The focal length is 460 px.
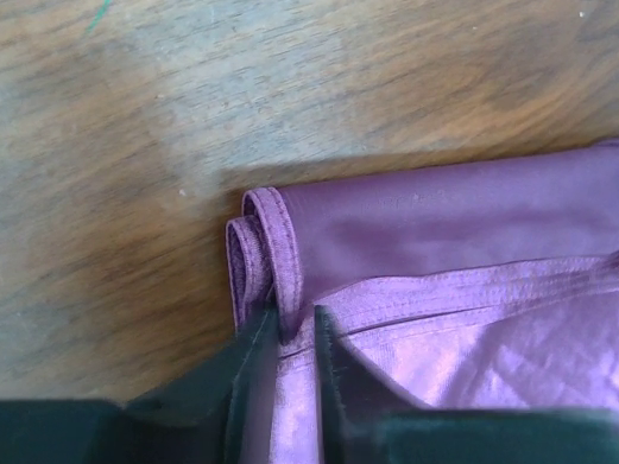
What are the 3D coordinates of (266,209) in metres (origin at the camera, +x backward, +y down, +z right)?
(-0.137, -0.007, -0.013)

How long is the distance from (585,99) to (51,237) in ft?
0.691

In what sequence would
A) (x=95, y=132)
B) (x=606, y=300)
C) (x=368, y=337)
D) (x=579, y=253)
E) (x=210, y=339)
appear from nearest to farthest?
1. (x=95, y=132)
2. (x=210, y=339)
3. (x=368, y=337)
4. (x=579, y=253)
5. (x=606, y=300)

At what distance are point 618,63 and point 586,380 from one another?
0.160m

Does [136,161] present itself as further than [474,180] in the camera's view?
No

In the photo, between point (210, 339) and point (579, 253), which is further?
point (579, 253)

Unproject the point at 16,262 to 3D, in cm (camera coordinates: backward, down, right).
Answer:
(-12.7, 0.8, -8.0)

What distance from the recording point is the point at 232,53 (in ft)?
0.443

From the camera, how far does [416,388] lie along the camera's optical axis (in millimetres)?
194

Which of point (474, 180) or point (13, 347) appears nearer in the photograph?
point (13, 347)

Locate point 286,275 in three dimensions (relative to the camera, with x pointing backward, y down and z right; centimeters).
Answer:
(-13.9, 1.3, -0.7)

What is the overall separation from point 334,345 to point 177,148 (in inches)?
2.91

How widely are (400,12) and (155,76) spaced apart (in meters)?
0.082

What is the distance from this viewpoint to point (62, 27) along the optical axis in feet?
0.385

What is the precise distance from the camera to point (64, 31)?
118mm

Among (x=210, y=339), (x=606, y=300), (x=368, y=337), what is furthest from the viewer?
(x=606, y=300)

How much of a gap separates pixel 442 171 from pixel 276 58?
0.072 m

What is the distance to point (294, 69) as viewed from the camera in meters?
0.143

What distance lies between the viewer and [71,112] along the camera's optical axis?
0.123 meters

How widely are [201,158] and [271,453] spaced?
11.3 cm

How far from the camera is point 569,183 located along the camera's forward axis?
7.40 inches

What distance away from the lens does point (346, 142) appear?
6.17 inches

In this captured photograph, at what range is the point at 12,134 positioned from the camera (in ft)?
0.390
